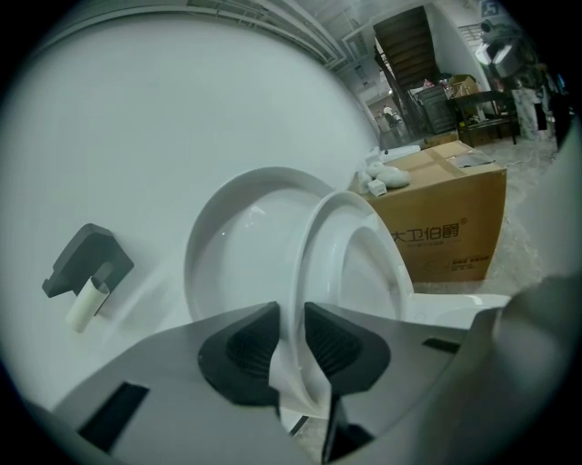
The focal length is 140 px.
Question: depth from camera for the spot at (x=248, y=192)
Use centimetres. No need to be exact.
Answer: ~19 cm

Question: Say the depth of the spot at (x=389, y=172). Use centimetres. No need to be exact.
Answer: ~54 cm

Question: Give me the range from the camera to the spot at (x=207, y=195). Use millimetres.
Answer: ~326 mm

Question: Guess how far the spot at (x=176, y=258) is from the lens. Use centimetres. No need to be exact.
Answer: ~26 cm

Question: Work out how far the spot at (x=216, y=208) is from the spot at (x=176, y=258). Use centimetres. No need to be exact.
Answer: ~22 cm

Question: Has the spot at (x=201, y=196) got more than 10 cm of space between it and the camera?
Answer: yes

